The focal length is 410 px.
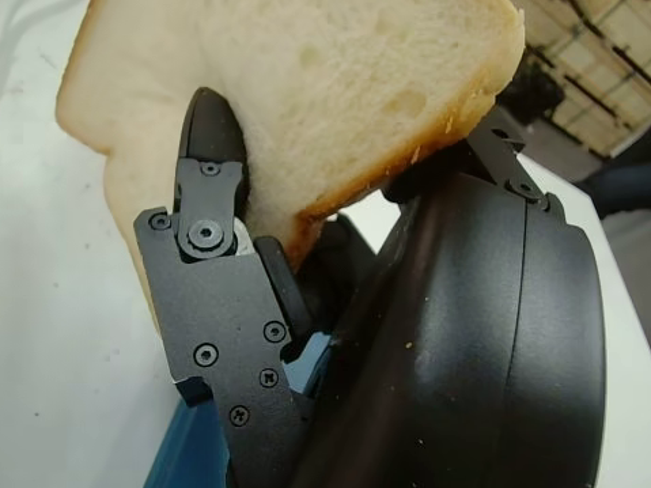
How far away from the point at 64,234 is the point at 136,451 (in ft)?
0.331

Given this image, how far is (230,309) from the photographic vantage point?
74 mm

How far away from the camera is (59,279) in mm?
171

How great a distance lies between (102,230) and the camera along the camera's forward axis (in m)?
0.193

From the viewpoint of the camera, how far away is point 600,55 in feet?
7.578

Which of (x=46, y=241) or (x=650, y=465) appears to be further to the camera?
(x=650, y=465)

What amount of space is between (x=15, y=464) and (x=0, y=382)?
0.030m

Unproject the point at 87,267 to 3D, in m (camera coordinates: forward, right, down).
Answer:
(0.180, -0.107, 0.010)

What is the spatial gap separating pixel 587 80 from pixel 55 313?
291.2 centimetres

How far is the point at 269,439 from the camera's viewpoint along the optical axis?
2.58 inches

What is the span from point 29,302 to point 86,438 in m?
0.060

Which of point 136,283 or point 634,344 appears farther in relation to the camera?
point 634,344

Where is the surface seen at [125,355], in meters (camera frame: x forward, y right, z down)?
(0.170, -0.086, 0.048)

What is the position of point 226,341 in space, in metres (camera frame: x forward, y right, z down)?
(0.071, -0.018, 0.017)

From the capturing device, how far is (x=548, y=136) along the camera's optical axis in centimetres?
256.4

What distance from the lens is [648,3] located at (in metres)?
2.119

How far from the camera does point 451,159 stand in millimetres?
94

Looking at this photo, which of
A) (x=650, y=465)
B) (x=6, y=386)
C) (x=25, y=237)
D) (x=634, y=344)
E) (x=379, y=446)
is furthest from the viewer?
(x=634, y=344)

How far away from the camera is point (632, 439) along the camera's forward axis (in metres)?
0.343

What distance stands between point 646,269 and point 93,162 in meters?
2.847

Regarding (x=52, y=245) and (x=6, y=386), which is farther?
(x=52, y=245)

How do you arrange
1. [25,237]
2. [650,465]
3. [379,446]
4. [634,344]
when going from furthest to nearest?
[634,344], [650,465], [25,237], [379,446]

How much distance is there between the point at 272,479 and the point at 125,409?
12.4 centimetres
